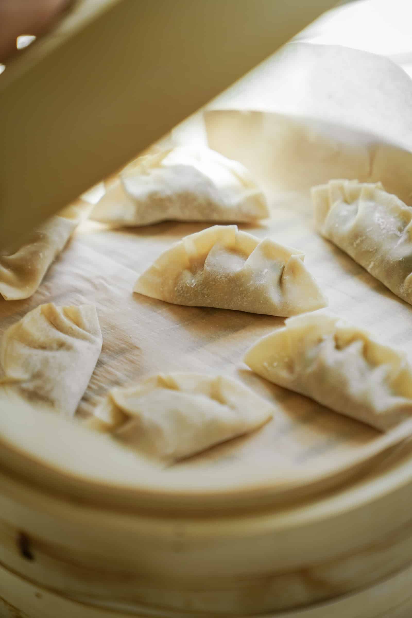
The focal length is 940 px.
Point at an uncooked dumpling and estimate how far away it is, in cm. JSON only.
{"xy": [232, 274], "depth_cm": 41.2}
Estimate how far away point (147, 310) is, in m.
0.415
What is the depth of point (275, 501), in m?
0.296
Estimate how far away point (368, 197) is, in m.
0.451
